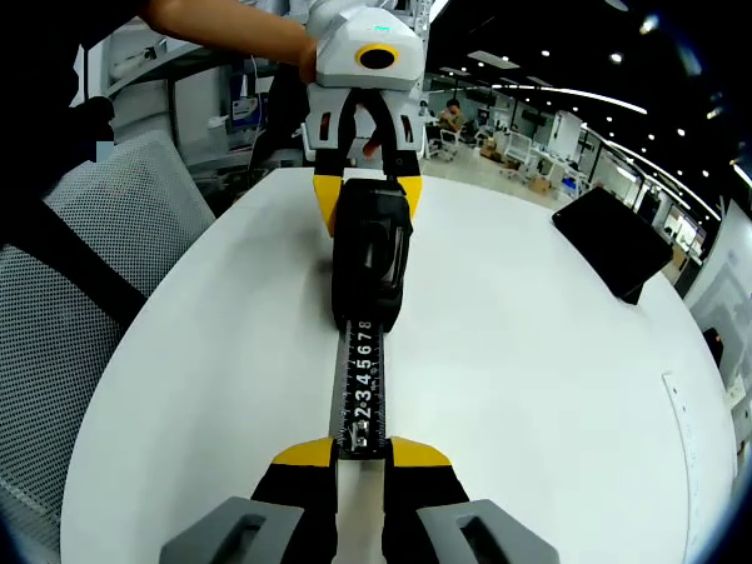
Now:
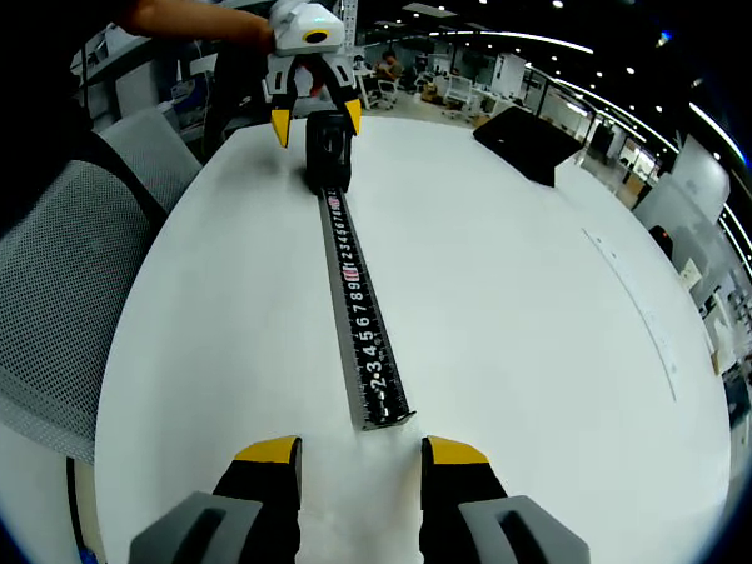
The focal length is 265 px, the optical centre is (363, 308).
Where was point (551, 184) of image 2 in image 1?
[634, 302]
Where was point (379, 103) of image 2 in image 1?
[440, 153]
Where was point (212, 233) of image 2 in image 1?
[178, 371]
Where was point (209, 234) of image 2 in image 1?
[174, 372]
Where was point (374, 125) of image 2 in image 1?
[436, 189]
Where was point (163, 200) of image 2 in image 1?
[147, 271]
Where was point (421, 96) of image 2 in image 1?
[480, 151]
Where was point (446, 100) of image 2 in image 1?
[504, 158]
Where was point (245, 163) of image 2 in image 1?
[262, 231]
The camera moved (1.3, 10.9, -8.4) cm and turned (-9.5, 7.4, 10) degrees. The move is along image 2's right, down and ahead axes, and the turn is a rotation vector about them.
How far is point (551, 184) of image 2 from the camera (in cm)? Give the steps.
In image 1: (634, 302)
Lens distortion: too large to triangulate
Depth ≈ 37.1 cm
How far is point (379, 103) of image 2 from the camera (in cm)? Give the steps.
In image 1: (440, 153)
Lens distortion: too large to triangulate
Depth ≈ 288.2 cm
